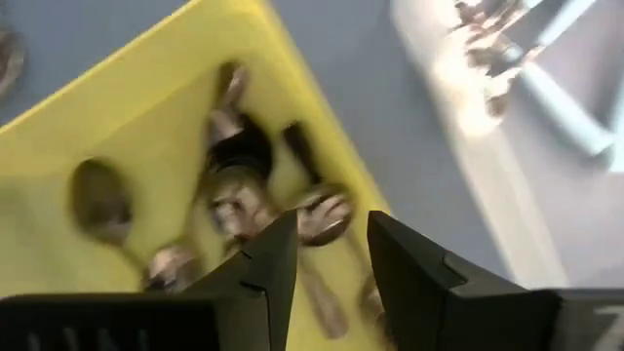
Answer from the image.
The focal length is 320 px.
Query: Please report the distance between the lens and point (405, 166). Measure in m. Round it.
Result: Point (405, 166) sits about 0.21 m away.
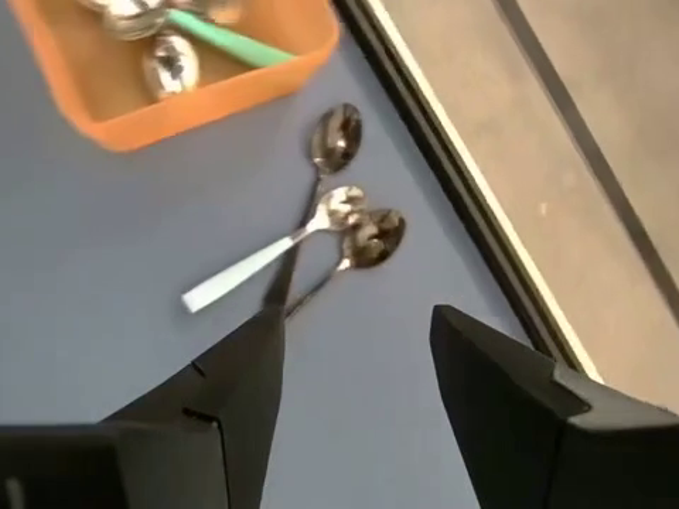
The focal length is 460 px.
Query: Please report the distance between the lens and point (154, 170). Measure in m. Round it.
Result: Point (154, 170) sits about 0.34 m away.
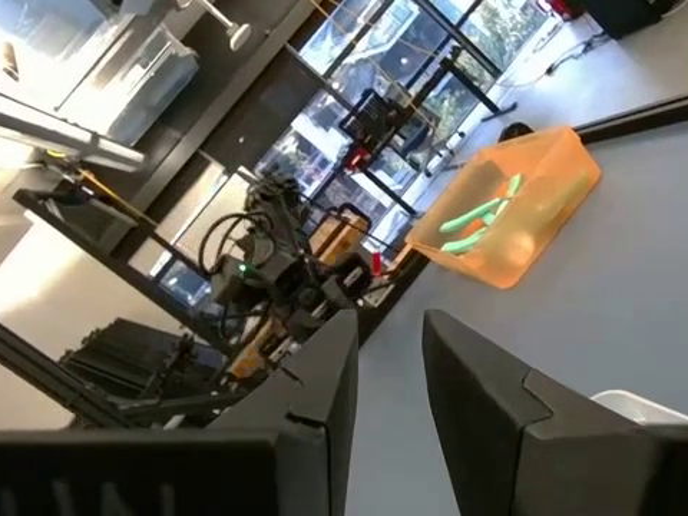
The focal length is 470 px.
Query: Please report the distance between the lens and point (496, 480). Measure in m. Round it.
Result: Point (496, 480) sits about 0.07 m away.
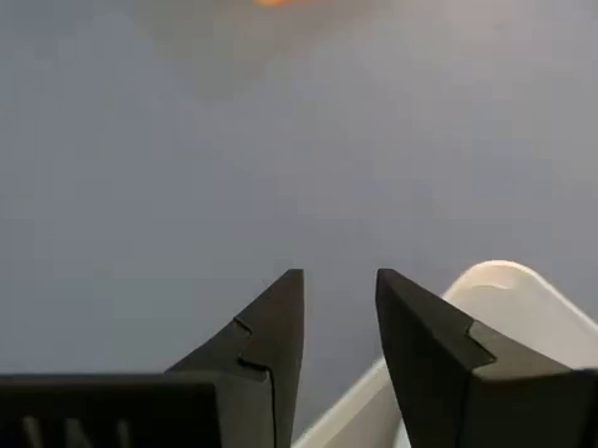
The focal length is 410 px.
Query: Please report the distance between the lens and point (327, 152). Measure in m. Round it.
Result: Point (327, 152) sits about 0.26 m away.
